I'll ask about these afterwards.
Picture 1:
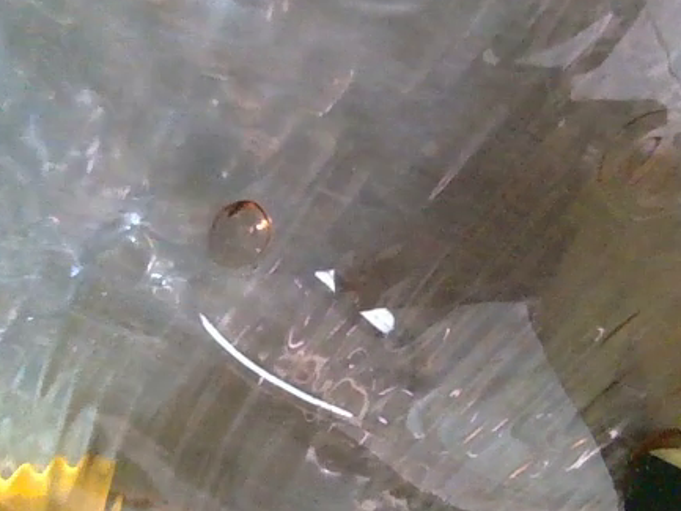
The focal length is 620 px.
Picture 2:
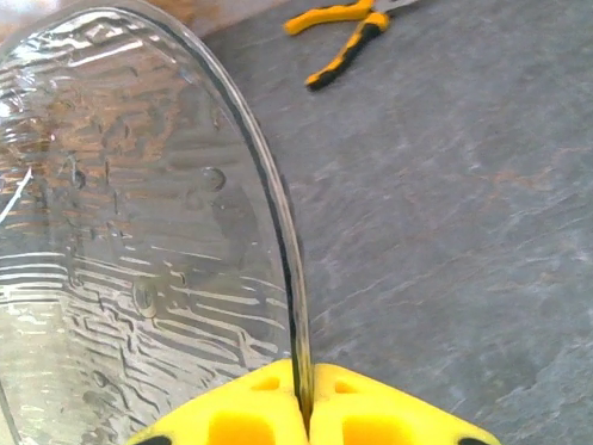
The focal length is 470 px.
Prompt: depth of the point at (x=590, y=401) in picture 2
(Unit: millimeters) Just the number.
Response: 291

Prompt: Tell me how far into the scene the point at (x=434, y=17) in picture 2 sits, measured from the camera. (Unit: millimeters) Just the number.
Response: 418

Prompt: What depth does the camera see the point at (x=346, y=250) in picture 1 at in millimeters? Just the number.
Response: 77

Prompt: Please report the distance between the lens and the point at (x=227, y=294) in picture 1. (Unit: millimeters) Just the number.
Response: 81

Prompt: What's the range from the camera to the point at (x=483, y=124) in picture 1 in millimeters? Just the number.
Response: 70

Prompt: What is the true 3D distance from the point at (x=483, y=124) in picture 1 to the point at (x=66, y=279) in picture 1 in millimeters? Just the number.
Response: 55

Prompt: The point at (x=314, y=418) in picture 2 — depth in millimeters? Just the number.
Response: 70

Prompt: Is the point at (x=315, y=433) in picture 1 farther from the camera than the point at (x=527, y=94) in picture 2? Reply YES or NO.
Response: NO

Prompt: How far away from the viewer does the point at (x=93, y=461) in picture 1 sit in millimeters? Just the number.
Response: 90

